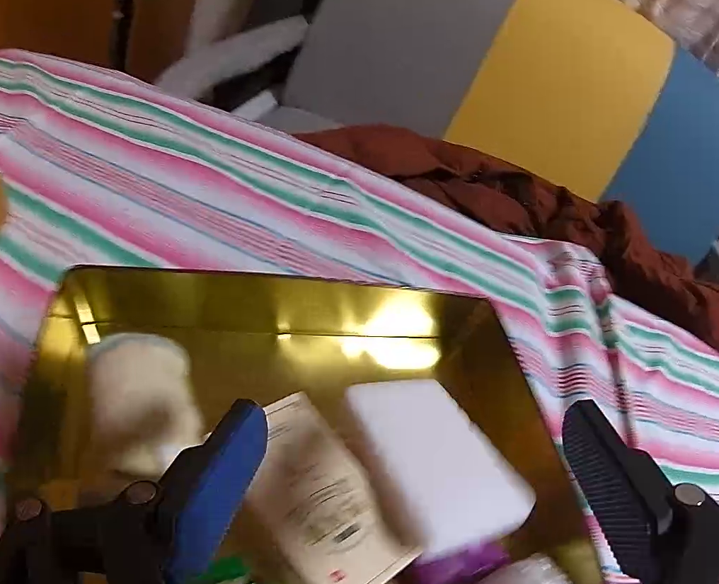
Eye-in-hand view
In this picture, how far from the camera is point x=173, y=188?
Approximately 34 cm.
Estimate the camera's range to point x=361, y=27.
I'd estimate 80 cm.
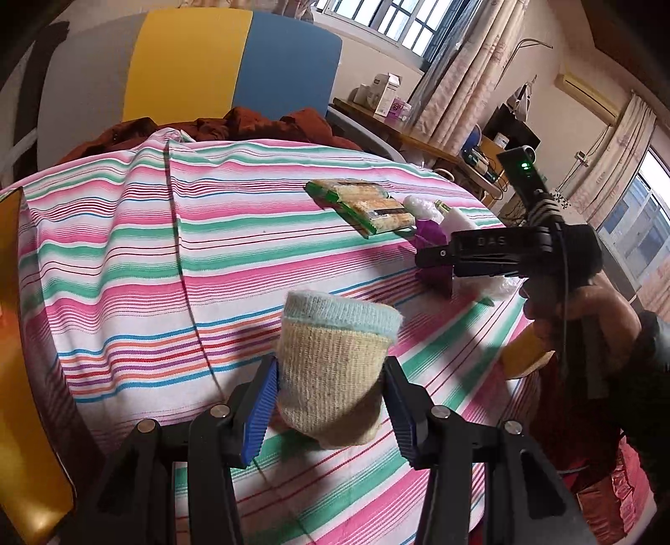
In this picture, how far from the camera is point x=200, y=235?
Approximately 19 cm.
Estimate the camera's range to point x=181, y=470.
I'd estimate 9 cm.
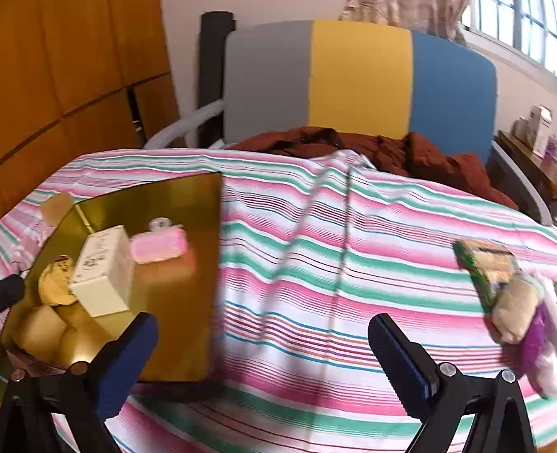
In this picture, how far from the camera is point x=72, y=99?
Approximately 68 cm.
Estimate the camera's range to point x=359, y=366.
I'd estimate 18 cm.
